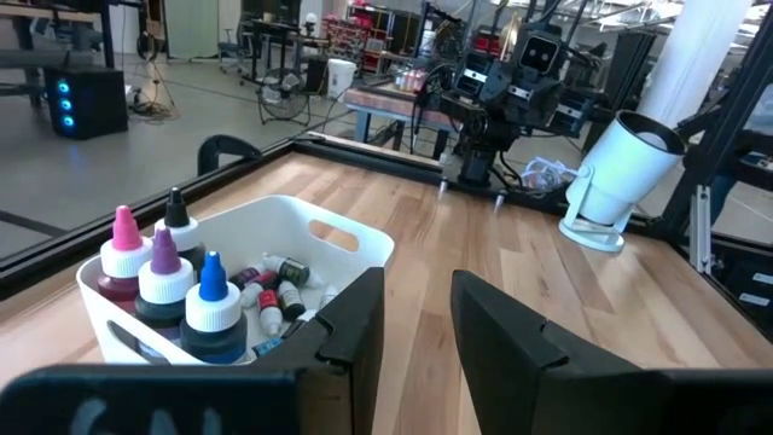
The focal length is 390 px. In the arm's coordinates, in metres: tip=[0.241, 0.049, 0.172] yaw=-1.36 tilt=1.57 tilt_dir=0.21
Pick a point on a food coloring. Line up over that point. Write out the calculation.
Food coloring: pixel (268, 299)
Spot straight below the gripper: below the picture
Error right in the picture ≈ -0.095 m
Error up in the picture ≈ 0.196 m
Picture right, in the arm's axes = (cos(yaw), sin(yaw)) = (cos(-1.36), sin(-1.36)) = (0.209, -0.978)
Picture up, in the arm's axes = (-sin(yaw), cos(yaw)) = (0.978, 0.209)
Move = error right · picture right + error up · picture up = -0.095 · (0.209, -0.978) + 0.196 · (0.978, 0.209) = (0.172, 0.134) m
New position = tip + move = (0.241, 0.049) + (0.172, 0.134) = (0.413, 0.183) m
Length of the move = √(0.172² + 0.134²) = 0.218 m
Lined up already (within 0.02 m)? 0.218 ≥ 0.02, so no
